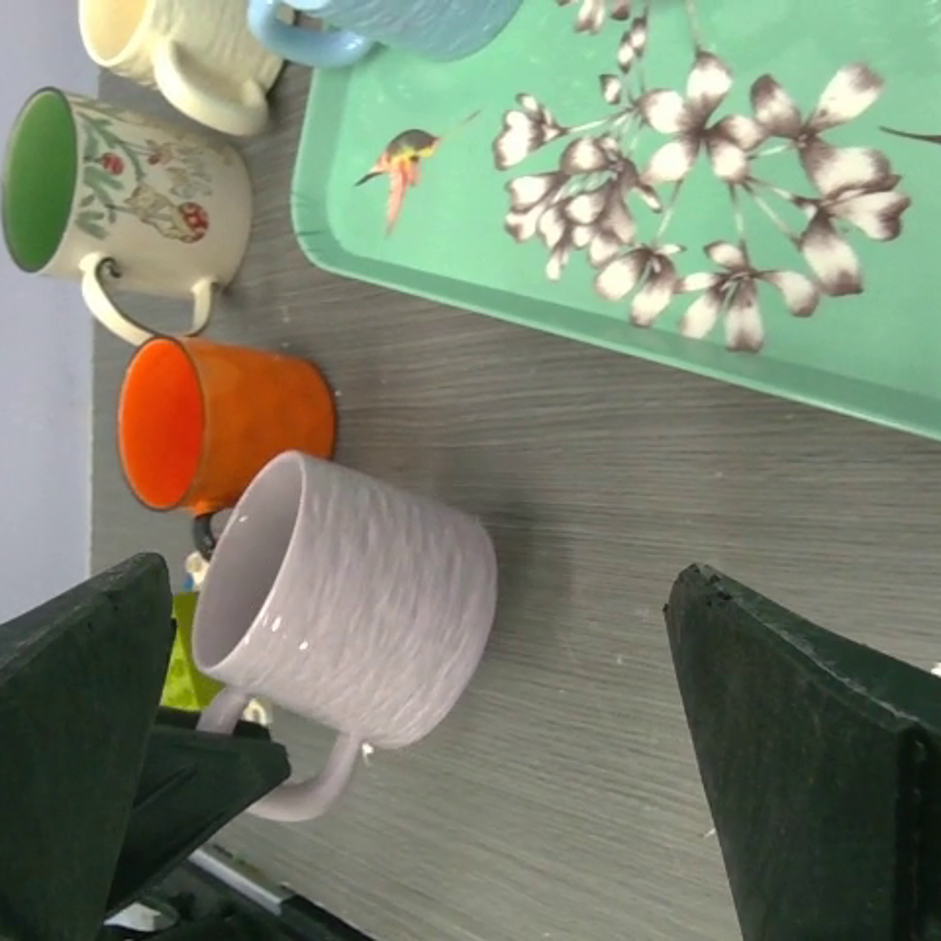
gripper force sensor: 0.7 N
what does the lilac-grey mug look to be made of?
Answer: Glazed ceramic
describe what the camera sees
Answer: Several mugs in different colours sit on a grey wood-grain surface beside a green floral tray, with dark gripper fingers in the foreground.
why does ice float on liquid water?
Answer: Ice is less dense than liquid water because water expands when it freezes.
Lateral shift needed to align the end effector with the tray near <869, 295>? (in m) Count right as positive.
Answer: 0.145
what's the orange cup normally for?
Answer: It's normally used for drinking hot drinks like tea or coffee.
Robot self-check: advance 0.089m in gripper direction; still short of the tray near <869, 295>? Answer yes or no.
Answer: yes
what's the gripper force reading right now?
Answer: 0.7 N
